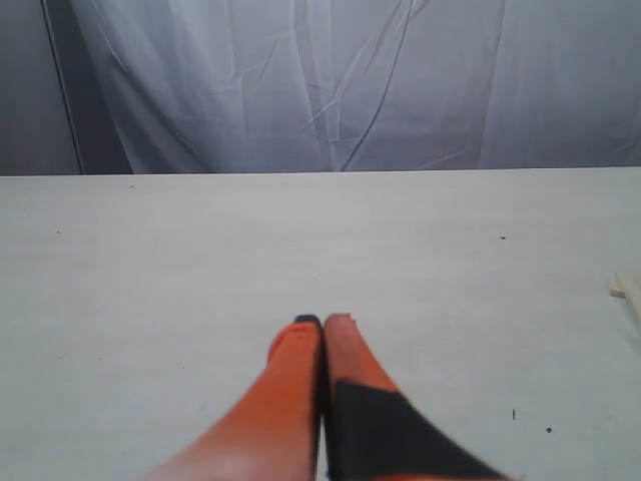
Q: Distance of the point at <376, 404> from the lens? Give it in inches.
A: 3.1
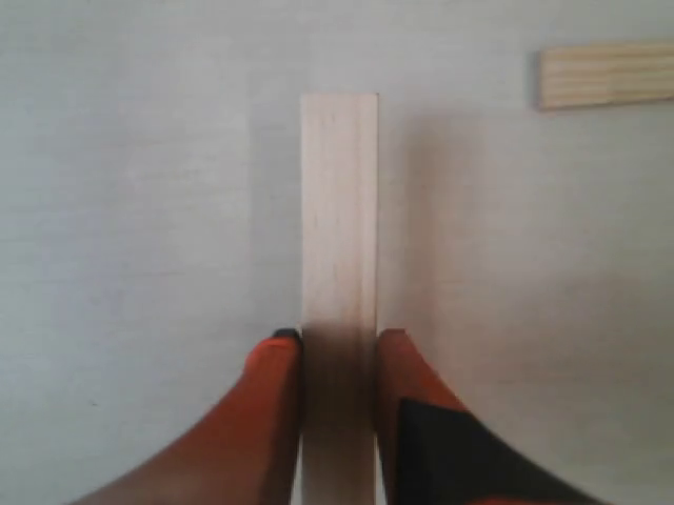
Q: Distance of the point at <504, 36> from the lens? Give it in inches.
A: 6.1
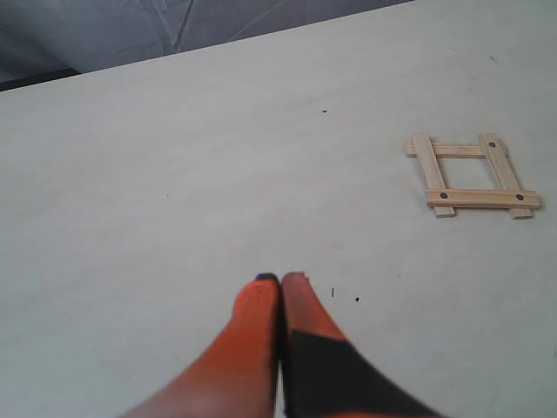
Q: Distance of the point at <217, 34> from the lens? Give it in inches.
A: 30.5
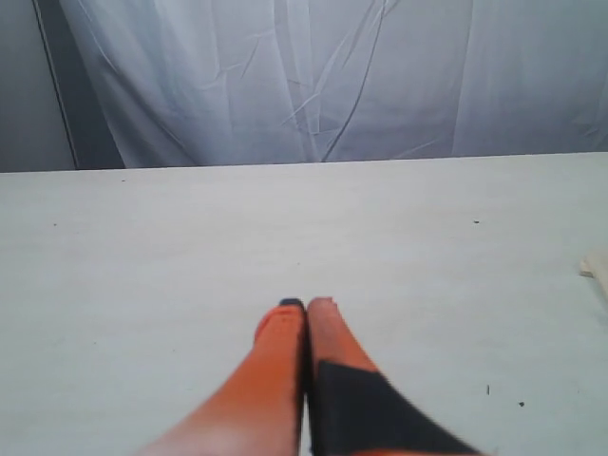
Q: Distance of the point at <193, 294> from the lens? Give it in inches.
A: 16.8
